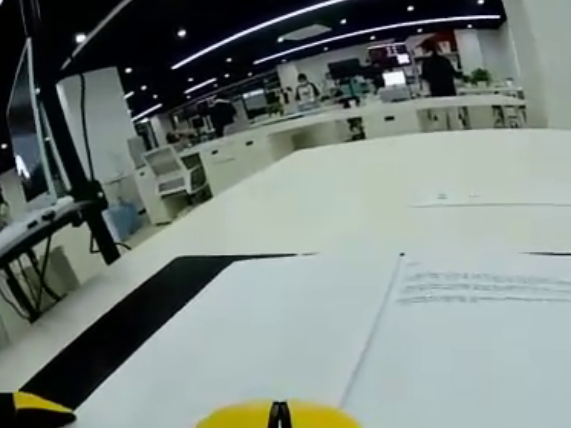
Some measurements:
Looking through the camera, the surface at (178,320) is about 10.2 in away.
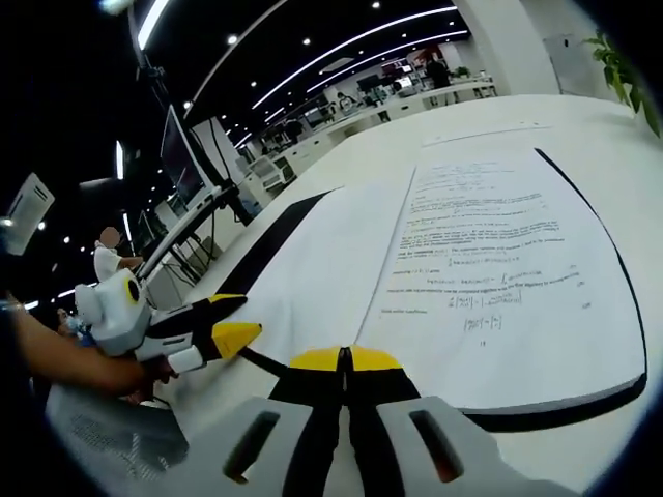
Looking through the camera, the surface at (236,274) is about 13.0 in away.
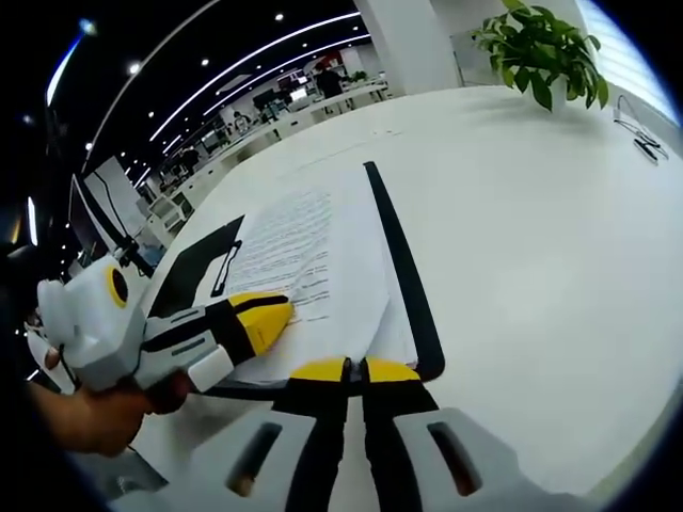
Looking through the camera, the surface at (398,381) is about 3.3 in away.
